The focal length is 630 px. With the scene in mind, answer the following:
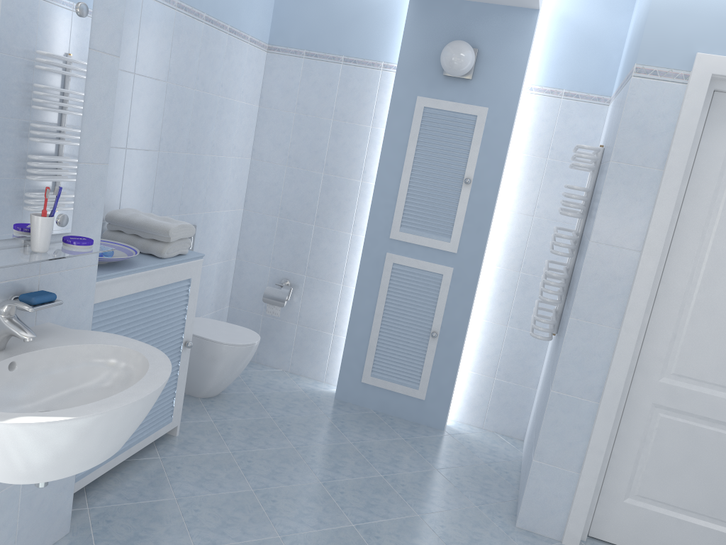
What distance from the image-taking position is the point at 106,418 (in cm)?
145

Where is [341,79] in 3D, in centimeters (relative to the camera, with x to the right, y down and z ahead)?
(-13, -118, 383)

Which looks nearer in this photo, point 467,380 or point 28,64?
point 28,64

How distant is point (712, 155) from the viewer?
8.32 feet

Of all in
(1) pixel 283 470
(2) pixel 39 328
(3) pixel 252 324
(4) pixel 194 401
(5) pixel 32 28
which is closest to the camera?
(5) pixel 32 28

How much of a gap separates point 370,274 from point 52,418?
249cm

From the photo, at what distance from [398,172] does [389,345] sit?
102 centimetres

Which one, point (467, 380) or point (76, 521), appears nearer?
point (76, 521)

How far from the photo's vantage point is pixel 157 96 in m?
2.99

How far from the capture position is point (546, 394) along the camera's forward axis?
9.49 feet

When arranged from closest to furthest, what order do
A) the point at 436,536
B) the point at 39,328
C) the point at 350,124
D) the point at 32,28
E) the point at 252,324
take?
the point at 32,28 → the point at 39,328 → the point at 436,536 → the point at 350,124 → the point at 252,324

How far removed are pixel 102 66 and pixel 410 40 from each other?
202cm

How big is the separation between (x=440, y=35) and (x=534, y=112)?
2.22 feet

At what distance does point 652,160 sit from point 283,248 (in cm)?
232

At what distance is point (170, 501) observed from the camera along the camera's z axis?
2567 millimetres

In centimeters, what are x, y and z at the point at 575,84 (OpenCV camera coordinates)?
(117, -103, 347)

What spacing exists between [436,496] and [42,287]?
78.7 inches

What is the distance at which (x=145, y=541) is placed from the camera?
2.30 metres

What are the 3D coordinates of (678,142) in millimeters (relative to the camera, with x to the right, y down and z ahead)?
(1228, -504, 2450)

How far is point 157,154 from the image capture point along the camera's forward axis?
3101 millimetres

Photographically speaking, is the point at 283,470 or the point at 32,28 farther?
the point at 283,470

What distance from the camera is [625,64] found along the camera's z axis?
297 cm

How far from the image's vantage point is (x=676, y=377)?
270 cm
